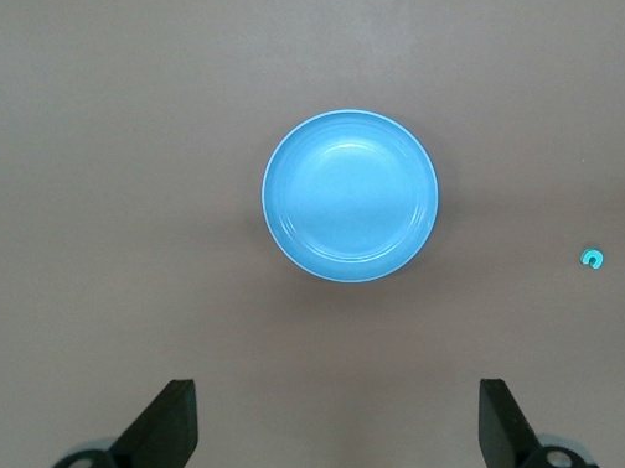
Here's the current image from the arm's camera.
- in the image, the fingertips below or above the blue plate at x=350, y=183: below
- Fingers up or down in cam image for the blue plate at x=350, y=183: up
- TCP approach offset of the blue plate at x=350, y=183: 396 mm
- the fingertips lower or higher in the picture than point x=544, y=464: higher
